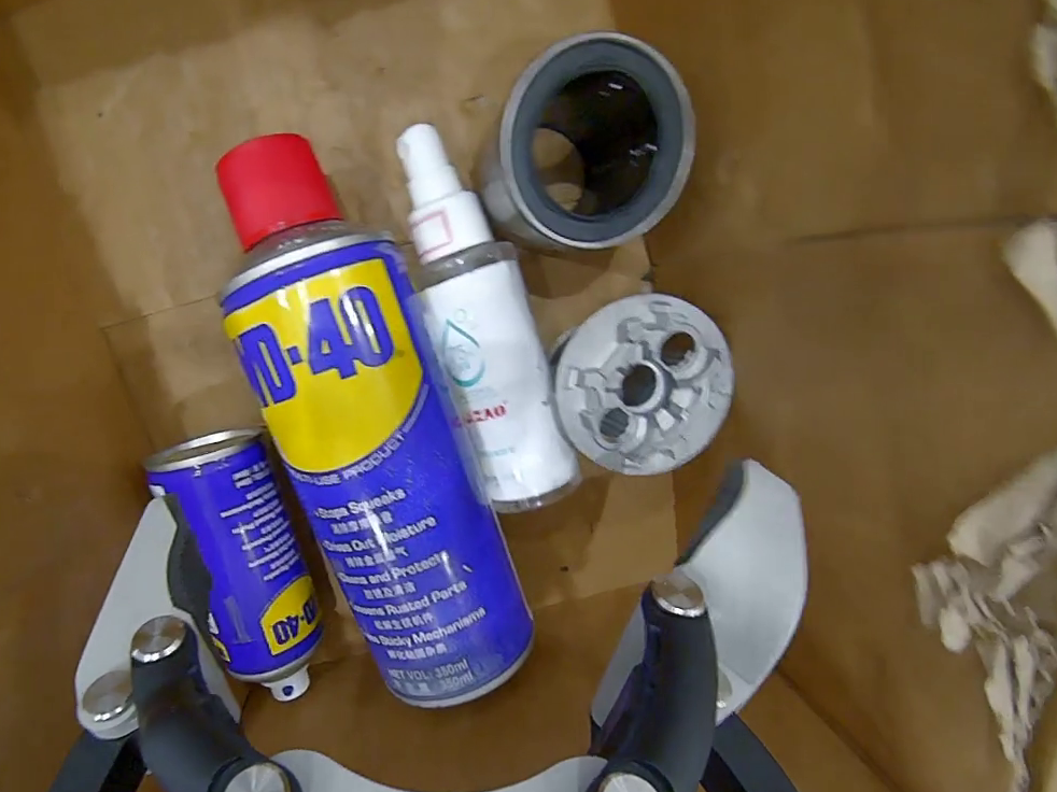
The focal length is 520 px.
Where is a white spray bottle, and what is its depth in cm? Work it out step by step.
Pixel: (483, 353)
Opposite edges: (421, 124), (536, 507)
Size in pixels = sqrt((536 - 421)^2 + (507 - 124)^2) = 400 px
Real size ≈ 13.7 cm
Depth = focal length * real size / size in pixels = 520 * 13.7 / 400 = 17.8 cm
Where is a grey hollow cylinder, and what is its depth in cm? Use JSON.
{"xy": [596, 154], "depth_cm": 17.7}
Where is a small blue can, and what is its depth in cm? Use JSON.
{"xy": [243, 557], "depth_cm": 18.7}
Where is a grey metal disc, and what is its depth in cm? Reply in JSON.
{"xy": [643, 382], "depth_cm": 16.6}
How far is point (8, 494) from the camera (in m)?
0.145
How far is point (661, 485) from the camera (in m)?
0.234
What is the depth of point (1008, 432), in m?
0.085
